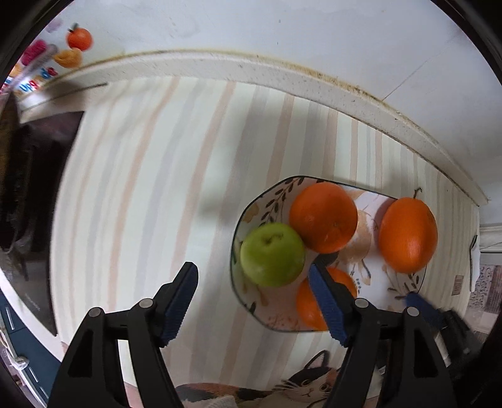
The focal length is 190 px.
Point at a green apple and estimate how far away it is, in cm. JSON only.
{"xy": [272, 255], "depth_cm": 13.7}
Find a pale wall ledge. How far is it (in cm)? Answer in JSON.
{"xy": [282, 72], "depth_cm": 18.6}
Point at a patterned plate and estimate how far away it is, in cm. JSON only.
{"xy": [251, 216], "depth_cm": 17.8}
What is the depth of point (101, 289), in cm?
17.8
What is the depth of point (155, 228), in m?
0.193
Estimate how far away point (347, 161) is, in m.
0.220
